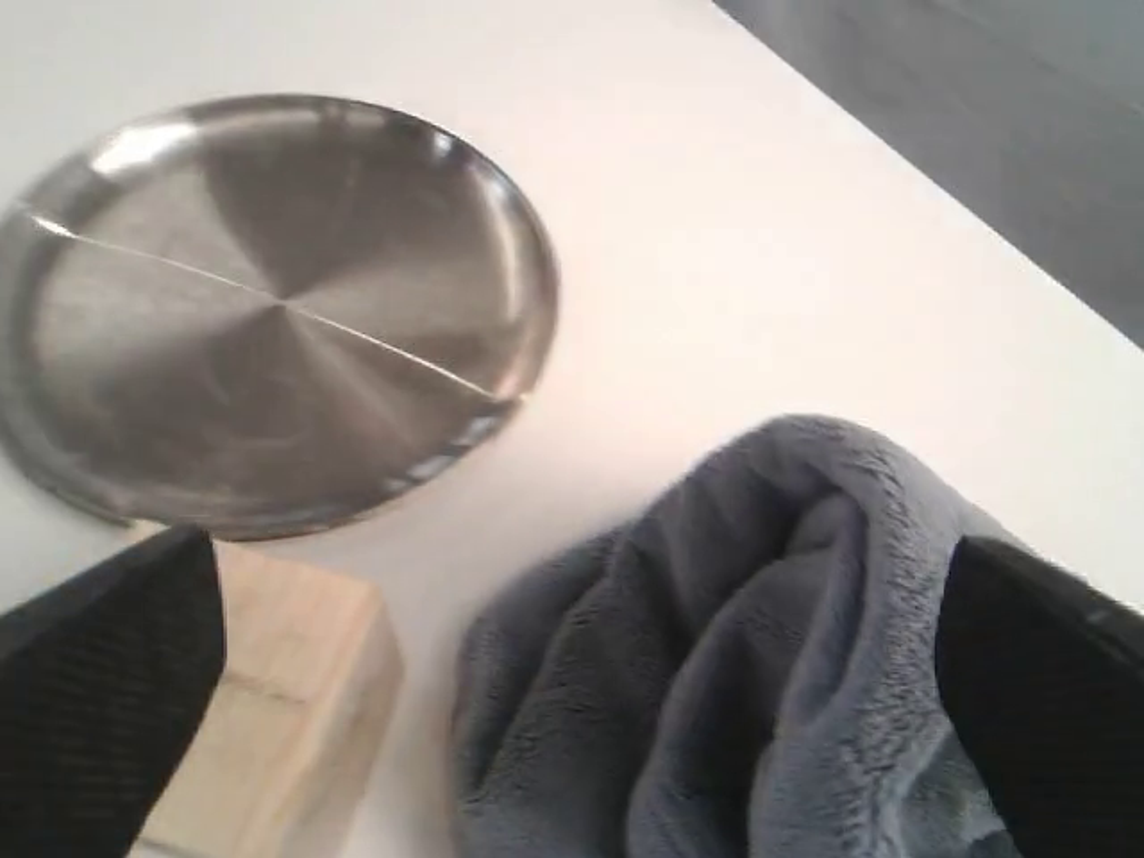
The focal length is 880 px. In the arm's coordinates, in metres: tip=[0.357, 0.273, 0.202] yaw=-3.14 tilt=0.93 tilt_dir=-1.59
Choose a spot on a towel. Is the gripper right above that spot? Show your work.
Towel: at (701, 687)
Going straight down, the gripper lands at: (542, 813)
Error right in the picture ≈ 0.041 m
Error up in the picture ≈ 0.026 m
Picture right, in the arm's axes = (cos(yaw), sin(yaw)) = (cos(-3.14), sin(-3.14)) = (-1.000, -0.002)
Picture up, in the arm's axes = (-sin(yaw), cos(yaw)) = (0.002, -1.000)
Move = error right × picture right + error up × picture up = 0.041 × (-1.000, -0.002) + 0.026 × (0.002, -1.000) = (-0.041, -0.026) m
Target = tip + move = (0.357, 0.273) + (-0.041, -0.026) = (0.316, 0.247) m
Length of the move = √((-0.041)² + (-0.026)²) = 0.049 m
Lined up (within 0.02 m)? 0.049 ≥ 0.02, so no
